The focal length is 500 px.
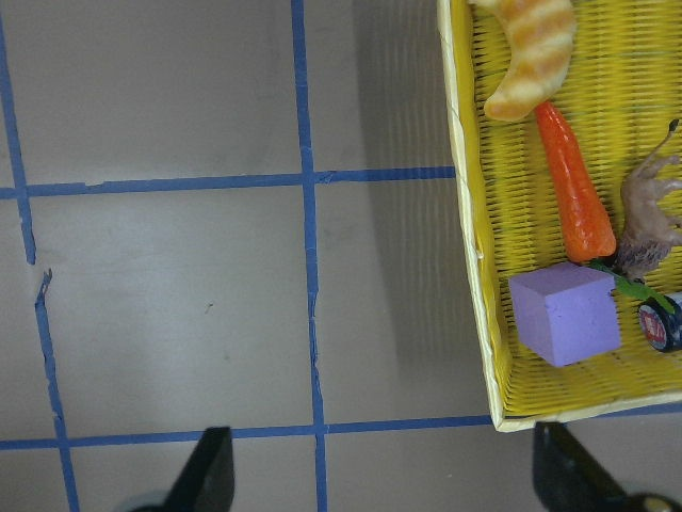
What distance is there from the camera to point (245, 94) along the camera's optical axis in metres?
0.407

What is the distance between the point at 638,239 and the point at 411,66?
23.4cm

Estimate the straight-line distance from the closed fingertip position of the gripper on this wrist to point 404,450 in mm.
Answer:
350

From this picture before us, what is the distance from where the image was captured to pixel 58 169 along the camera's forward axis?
0.415m

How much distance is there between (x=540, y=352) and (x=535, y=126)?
187 millimetres

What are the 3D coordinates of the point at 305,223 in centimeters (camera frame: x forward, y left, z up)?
(43.1, 3.3, 3.0)

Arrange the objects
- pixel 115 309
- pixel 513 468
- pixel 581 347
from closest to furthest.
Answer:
pixel 581 347 < pixel 115 309 < pixel 513 468

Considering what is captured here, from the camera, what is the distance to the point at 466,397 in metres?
0.471

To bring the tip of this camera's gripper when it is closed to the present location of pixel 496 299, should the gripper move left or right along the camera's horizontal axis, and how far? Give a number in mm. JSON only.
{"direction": "right", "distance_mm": 116}

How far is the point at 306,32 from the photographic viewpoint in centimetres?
39.9

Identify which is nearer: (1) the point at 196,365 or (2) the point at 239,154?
(2) the point at 239,154

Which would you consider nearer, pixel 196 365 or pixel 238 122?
pixel 238 122

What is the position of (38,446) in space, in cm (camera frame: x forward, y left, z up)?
(46.9, 29.0, -18.0)

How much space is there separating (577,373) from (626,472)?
0.505 feet

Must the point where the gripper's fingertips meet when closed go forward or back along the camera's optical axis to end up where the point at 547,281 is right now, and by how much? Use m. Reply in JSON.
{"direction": "forward", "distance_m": 0.240}

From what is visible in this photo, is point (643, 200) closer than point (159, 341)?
Yes

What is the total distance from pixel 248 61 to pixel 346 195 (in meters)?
0.135

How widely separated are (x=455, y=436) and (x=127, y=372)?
1.038ft

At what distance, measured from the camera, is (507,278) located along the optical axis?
0.431 meters

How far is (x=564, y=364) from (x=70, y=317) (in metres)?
0.421

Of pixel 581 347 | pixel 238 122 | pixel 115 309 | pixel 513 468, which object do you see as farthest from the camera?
pixel 513 468

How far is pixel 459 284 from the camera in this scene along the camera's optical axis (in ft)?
1.468

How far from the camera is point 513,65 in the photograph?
382mm

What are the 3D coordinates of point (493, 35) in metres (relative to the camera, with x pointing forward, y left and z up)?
(0.398, -0.122, 0.179)

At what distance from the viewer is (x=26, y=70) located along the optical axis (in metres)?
0.398

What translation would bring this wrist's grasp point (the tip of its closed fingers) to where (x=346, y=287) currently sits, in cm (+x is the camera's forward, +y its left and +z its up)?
(28.5, 0.8, 3.1)

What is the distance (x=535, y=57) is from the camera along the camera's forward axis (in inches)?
14.62
